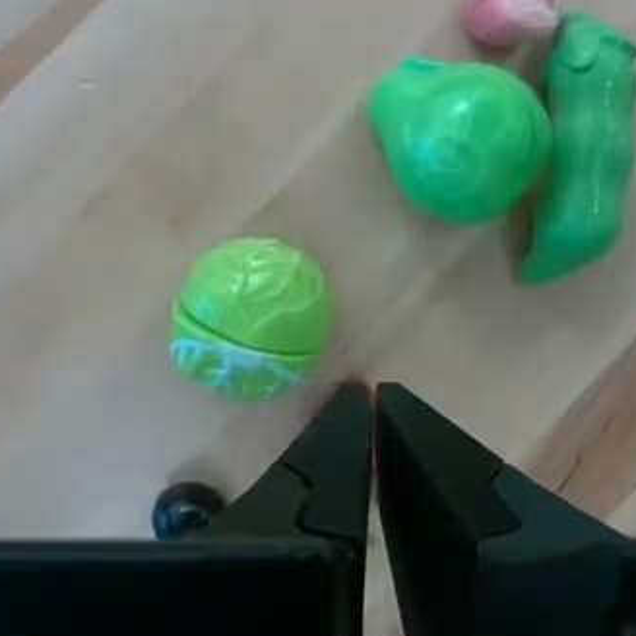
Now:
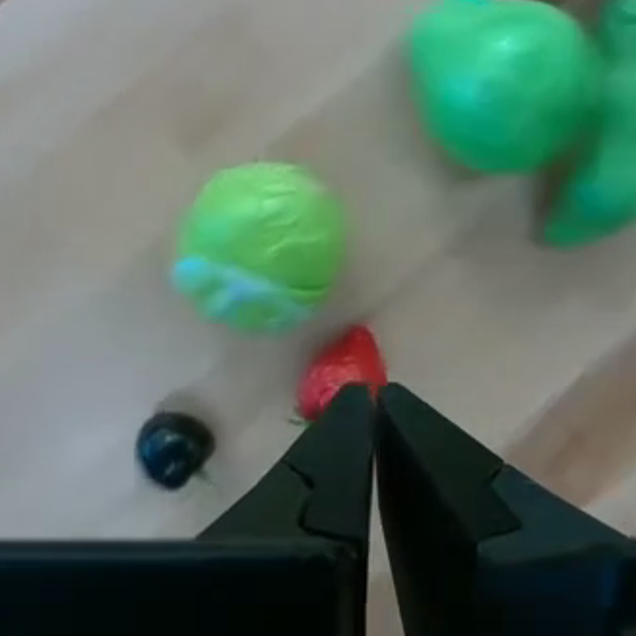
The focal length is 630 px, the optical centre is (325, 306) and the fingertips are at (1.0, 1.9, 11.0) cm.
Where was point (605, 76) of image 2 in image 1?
[557, 123]
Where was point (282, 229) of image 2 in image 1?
[269, 301]
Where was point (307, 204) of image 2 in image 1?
[291, 275]
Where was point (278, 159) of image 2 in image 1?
[258, 235]
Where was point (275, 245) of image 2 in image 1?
[265, 317]
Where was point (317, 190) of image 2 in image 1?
[298, 260]
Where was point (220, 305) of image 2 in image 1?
[216, 378]
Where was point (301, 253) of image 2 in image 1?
[290, 321]
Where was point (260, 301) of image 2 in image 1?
[254, 371]
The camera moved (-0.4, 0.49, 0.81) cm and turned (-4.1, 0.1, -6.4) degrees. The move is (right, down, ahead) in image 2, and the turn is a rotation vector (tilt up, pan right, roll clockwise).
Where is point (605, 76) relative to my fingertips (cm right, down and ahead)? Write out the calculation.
Same point in image 1: (557, 123)
Lens distortion: small
Without the rotation = (557, 123) rotated by (4.1, -0.1, 6.4) degrees = (583, 101)
Disparity in y = 101 - 76 = 25 px
Pixels from centre = 101 - 306 = -205 px
Depth = (focal length * move down - pixels from centre * move ahead) / disparity = (630 * 0.49 - (-205) * 0.81) / 25 = (308.7 - (-166.05)) / 25 = 474.75 / 25 = 19.0 cm
Right of the camera ≈ 8.6 cm
Down from the camera ≈ -7.0 cm
Offset = (right, down, depth) - fingertips = (8.6, -7.0, 19.0) - (1.0, 1.9, 11.0) = (7.6, -8.9, 8.0) cm
Between the fingers? no
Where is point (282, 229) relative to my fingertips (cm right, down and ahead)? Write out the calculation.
Same point in image 1: (269, 301)
Lens distortion: small
Without the rotation = (269, 301) rotated by (4.1, -0.1, 6.4) degrees = (271, 250)
Disparity in y = 250 - 229 = 21 px
Pixels from centre = 250 - 306 = -56 px
Depth = (focal length * move down - pixels from centre * move ahead) / disparity = (630 * 0.49 - (-56) * 0.81) / 21 = (308.7 - (-45.36)) / 21 = 354.06 / 21 = 16.9 cm
Right of the camera = (x - centre x) * depth / focal length = (282 - 325) * 16.9 / 630 = -1.2 cm
Down from the camera = (y - centre y) * depth / focal length = (229 - 306) * 16.9 / 630 = -2.1 cm
Offset = (right, down, depth) - fingertips = (-1.2, -2.1, 16.9) - (1.0, 1.9, 11.0) = (-2.2, -4.0, 5.9) cm
Between the fingers? no
